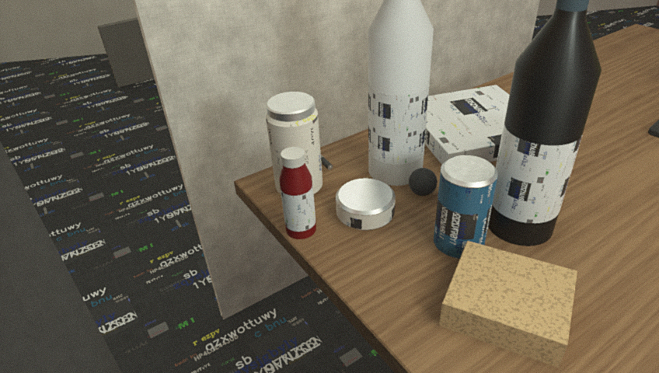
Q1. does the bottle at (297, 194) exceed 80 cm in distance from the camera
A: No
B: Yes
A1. A

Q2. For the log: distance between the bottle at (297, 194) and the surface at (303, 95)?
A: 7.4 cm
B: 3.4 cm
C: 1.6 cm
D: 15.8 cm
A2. D

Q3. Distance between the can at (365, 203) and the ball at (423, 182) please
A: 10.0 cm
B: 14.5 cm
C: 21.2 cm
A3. A

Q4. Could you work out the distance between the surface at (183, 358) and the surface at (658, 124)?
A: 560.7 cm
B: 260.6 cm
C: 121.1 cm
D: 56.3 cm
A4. C

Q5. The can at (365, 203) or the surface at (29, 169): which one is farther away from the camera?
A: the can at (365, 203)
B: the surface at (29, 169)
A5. B

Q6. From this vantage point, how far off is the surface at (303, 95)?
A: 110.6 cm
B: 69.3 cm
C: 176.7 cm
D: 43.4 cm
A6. B

